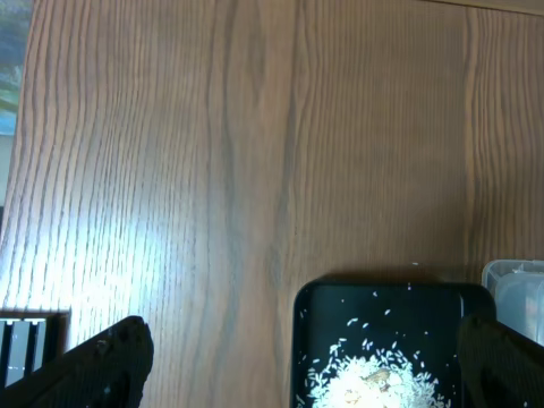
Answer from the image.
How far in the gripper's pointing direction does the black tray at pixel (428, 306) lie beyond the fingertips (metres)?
0.217 metres.
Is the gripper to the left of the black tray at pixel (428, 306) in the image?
Yes.
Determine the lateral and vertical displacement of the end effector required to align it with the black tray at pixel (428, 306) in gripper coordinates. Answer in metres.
Right: 0.128 metres; down: 0.182 metres.
